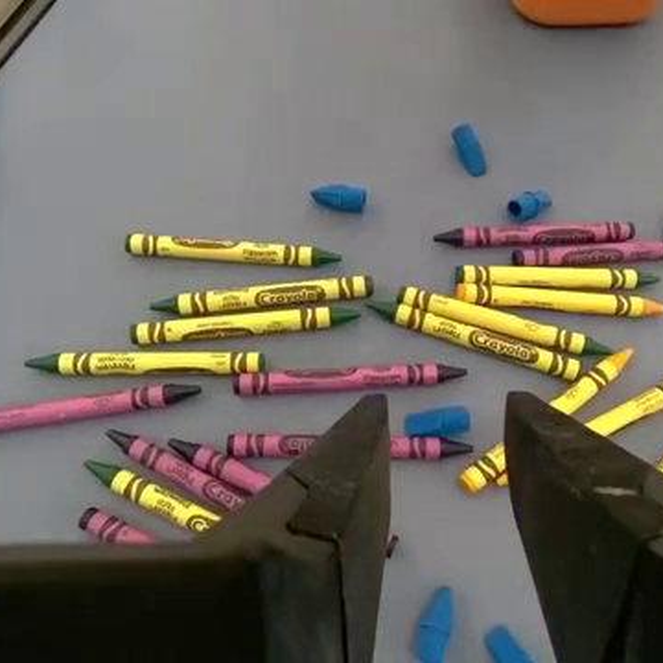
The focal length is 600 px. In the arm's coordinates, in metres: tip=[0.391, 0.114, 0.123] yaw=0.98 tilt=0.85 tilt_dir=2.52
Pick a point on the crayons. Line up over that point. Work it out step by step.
Crayons: pixel (354, 380)
Where the gripper would land: (409, 539)
Error right in the picture ≈ -0.021 m
Error up in the picture ≈ 0.058 m
Picture right, in the arm's axes = (cos(yaw), sin(yaw)) = (cos(0.98), sin(0.98)) = (0.557, 0.830)
Picture up, in the arm's axes = (-sin(yaw), cos(yaw)) = (-0.830, 0.557)
Move = error right * picture right + error up * picture up = -0.021 * (0.557, 0.830) + 0.058 * (-0.830, 0.557) = (-0.060, 0.015) m
Target = tip + move = (0.391, 0.114) + (-0.060, 0.015) = (0.331, 0.129) m
Length of the move = sqrt((-0.060)^2 + 0.015^2) = 0.062 m
Lined up to begin with (within 0.02 m)? 0.062 >= 0.02, so no
